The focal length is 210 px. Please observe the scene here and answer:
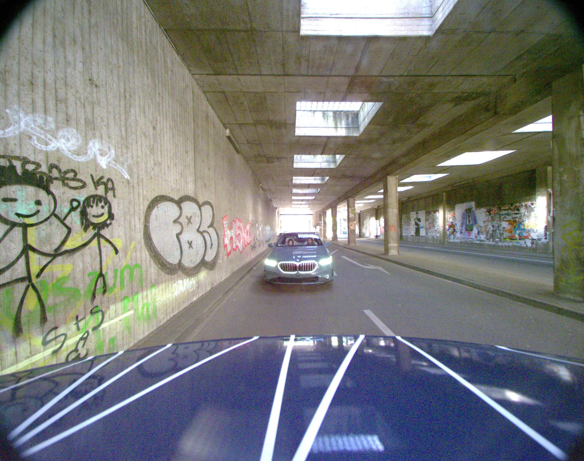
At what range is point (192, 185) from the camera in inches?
174

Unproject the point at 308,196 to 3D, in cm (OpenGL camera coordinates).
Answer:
(153, 350, -1998)

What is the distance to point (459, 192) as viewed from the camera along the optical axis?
16.2 meters

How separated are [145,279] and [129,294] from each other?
324 millimetres

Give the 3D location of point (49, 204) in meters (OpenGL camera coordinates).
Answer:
(-2.15, 0.25, -1.81)

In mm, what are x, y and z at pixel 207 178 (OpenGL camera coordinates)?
(-2204, 1395, -5283)

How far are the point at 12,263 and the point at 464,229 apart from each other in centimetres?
2095

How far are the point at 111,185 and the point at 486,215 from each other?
63.2 ft

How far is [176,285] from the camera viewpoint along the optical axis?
3727 millimetres

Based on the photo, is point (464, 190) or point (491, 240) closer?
point (491, 240)

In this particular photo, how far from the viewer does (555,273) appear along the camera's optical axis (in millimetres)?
3826

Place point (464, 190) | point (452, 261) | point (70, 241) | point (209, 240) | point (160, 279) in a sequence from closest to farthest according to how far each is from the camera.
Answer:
point (70, 241), point (160, 279), point (209, 240), point (452, 261), point (464, 190)

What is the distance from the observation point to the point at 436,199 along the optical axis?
62.0 feet

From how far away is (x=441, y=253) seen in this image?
13.2m

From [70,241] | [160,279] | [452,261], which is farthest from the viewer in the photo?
[452,261]

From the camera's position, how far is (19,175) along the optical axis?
1625 millimetres

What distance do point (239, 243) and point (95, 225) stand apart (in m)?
6.10

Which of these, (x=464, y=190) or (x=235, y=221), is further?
(x=464, y=190)

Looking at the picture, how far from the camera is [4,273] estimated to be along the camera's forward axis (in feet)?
4.91

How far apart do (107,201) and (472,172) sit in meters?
16.6

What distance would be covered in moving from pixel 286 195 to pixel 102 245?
17.4 m

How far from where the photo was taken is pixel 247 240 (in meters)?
10.0
